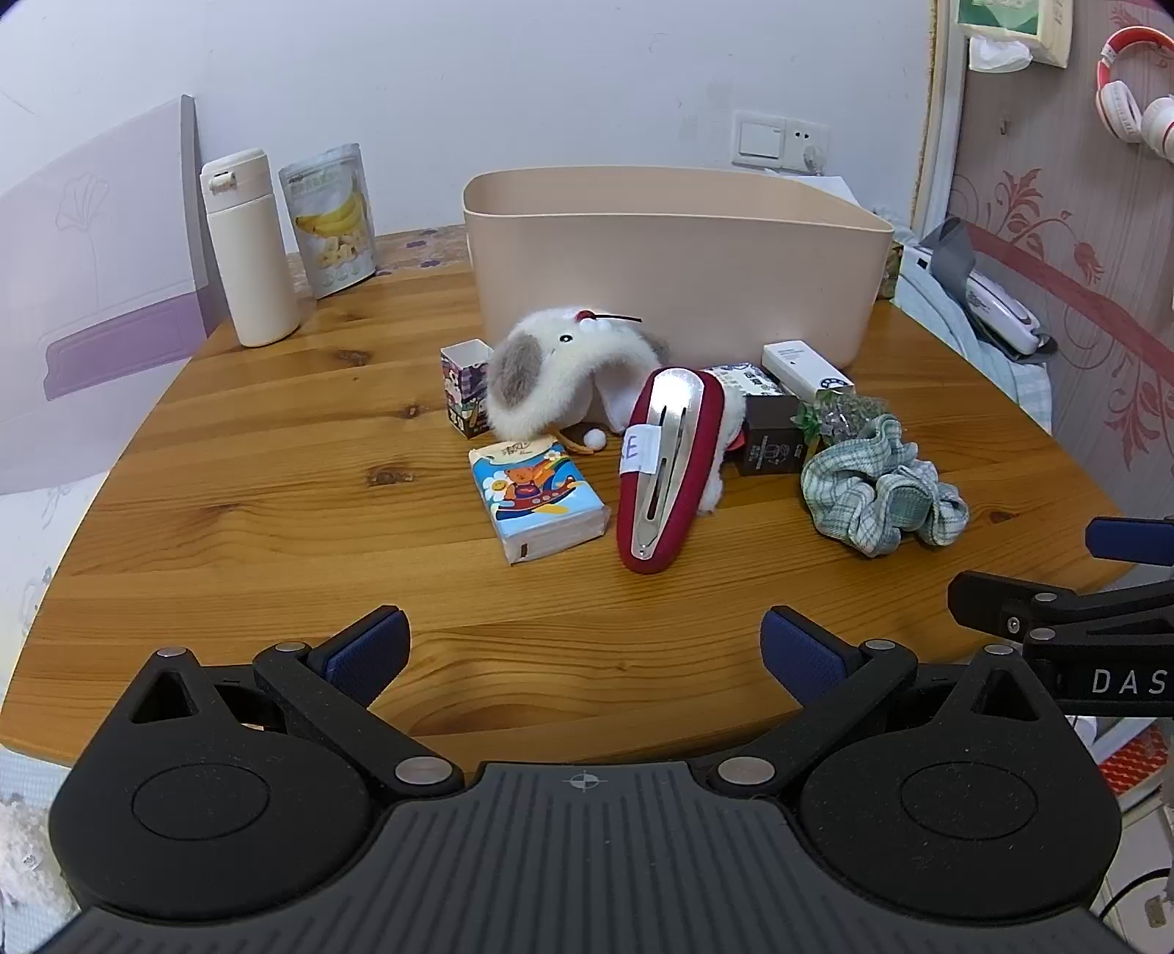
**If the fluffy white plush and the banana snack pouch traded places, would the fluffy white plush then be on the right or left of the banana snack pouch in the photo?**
Left.

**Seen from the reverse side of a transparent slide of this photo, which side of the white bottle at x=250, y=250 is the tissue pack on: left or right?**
Left.

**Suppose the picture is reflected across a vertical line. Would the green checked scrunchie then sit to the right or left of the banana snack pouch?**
Left.

